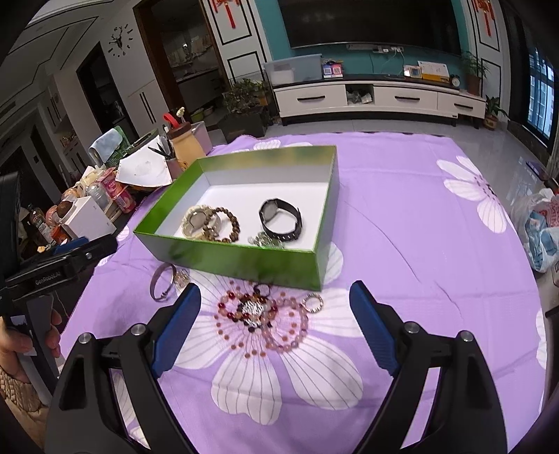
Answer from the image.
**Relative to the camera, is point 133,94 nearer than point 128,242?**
No.

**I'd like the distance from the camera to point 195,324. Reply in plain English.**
0.23 m, roughly.

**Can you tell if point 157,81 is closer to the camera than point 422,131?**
No.

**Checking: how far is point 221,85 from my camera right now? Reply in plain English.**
The camera is 3.21 m from point 221,85.

